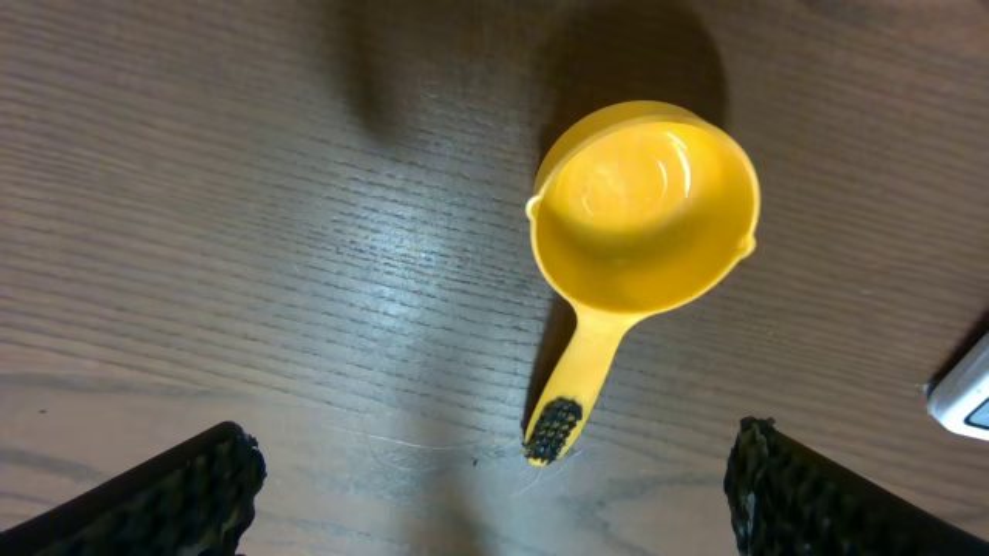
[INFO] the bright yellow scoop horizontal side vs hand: right
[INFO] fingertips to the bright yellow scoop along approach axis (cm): 9.3
